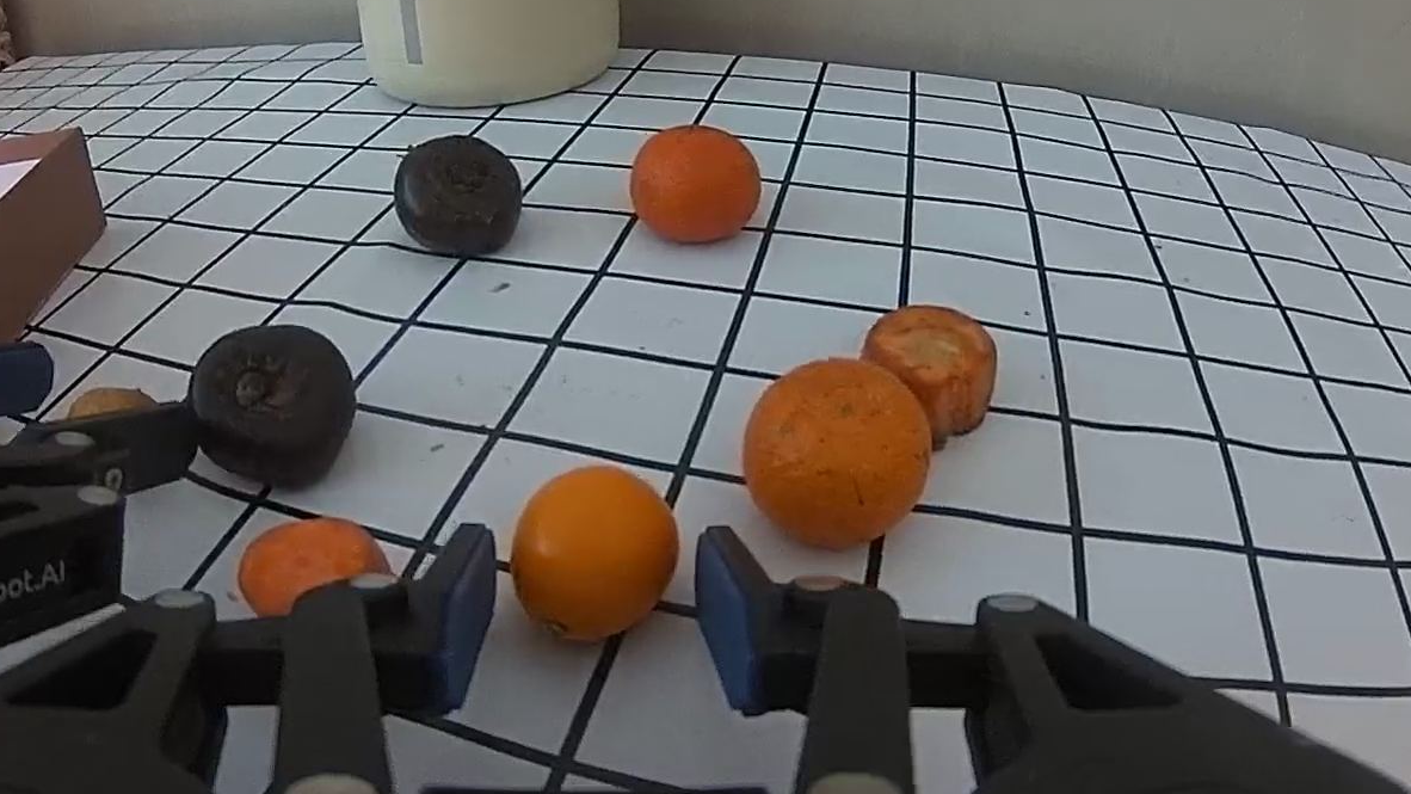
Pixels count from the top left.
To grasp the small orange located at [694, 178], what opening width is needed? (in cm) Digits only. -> 4.2
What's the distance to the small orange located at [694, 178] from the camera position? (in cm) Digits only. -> 27.6
